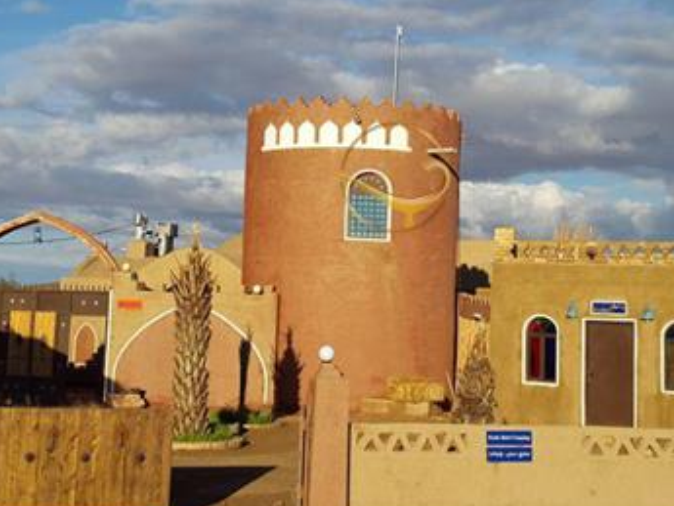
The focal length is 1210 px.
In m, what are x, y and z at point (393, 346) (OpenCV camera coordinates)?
(1.31, 2.16, 28.03)

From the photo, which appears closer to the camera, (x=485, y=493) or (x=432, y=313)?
(x=485, y=493)

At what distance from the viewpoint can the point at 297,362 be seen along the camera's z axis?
27979 millimetres

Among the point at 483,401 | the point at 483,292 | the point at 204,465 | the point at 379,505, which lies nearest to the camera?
the point at 379,505

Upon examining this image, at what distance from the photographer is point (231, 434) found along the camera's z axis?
24.0 meters

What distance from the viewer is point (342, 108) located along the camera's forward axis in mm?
28052

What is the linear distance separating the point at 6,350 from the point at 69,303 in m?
1.92

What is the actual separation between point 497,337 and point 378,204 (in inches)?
191

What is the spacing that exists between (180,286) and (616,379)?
8976 millimetres

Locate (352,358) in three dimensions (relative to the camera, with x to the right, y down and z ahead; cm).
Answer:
(37, 240, 2782)

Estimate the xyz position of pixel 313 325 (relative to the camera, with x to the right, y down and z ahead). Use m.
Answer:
(-0.53, 1.64, 27.82)

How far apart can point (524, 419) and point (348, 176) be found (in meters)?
7.10

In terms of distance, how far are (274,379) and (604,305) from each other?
7.93m

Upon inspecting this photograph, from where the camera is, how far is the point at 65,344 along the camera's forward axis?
2832 centimetres

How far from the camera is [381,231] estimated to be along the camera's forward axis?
92.0 feet

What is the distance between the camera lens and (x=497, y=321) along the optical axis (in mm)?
24943

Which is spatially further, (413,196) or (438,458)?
(413,196)

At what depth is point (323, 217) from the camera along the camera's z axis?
1100 inches

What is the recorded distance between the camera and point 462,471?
15239 millimetres

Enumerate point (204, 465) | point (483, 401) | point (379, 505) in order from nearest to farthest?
point (379, 505)
point (204, 465)
point (483, 401)

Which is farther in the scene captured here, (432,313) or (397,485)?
(432,313)

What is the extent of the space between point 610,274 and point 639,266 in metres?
0.60

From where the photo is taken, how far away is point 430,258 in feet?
93.1
